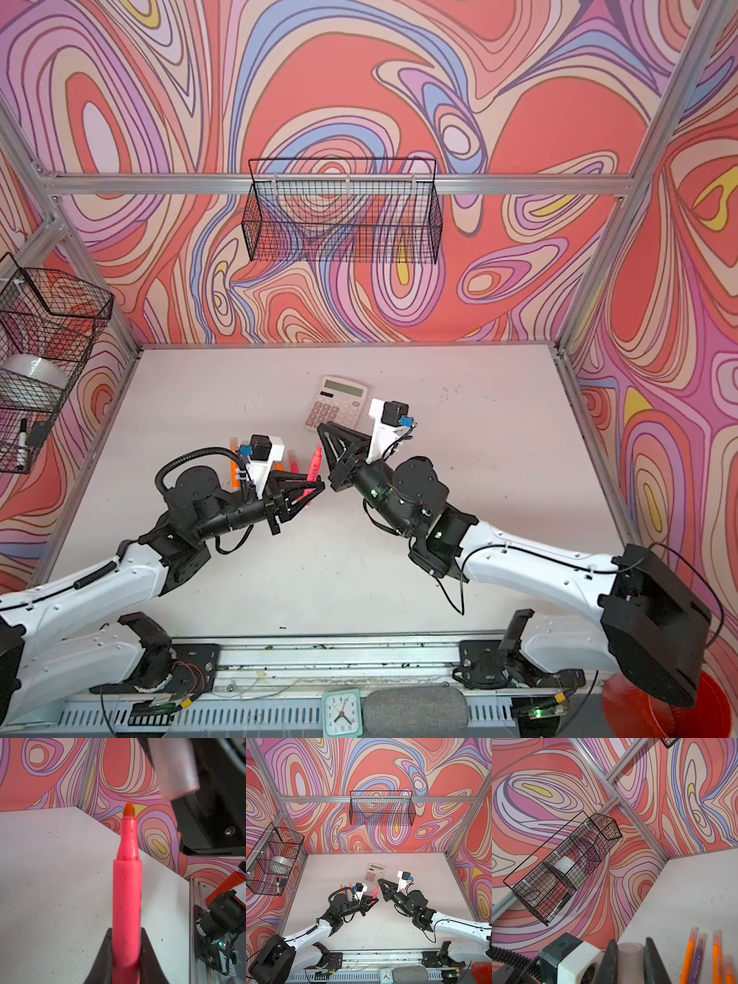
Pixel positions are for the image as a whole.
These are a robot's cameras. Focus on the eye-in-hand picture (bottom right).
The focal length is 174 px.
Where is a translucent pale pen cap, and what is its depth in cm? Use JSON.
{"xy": [630, 962], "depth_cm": 7.4}
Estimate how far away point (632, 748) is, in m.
0.596
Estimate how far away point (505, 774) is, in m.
0.604
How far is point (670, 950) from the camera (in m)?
0.459
